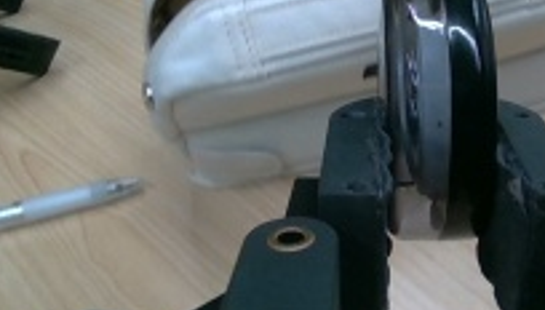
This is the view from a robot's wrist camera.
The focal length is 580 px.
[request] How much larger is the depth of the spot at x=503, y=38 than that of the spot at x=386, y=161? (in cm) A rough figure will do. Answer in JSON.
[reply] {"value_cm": 15}
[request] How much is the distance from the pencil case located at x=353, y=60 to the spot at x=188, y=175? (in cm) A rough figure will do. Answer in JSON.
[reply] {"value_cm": 12}
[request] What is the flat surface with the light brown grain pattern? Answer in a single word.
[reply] Table
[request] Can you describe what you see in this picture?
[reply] Dark gripper jaws hold a round, shiny black and grey object above a light wooden table, with a white stitched case and a pen lying nearby.
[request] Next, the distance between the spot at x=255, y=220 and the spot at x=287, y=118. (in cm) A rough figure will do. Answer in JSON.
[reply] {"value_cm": 5}
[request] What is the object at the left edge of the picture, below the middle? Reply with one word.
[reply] Pen
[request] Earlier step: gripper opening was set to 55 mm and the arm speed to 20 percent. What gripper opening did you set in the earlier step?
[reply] 55 mm
